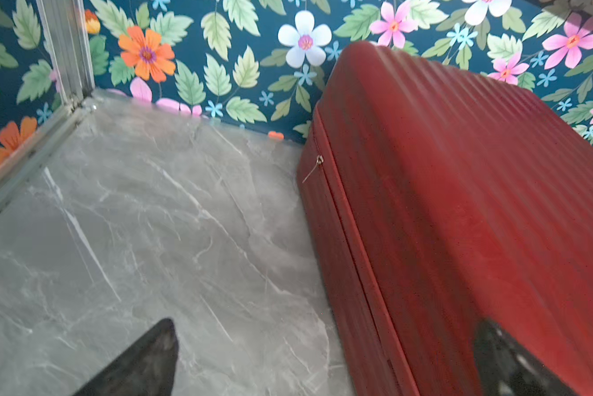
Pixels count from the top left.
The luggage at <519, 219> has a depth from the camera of 9 inches.
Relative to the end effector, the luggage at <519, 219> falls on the right.
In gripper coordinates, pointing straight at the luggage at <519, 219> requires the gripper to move down.
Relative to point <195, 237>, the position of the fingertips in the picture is lower.
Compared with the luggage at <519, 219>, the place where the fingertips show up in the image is lower.
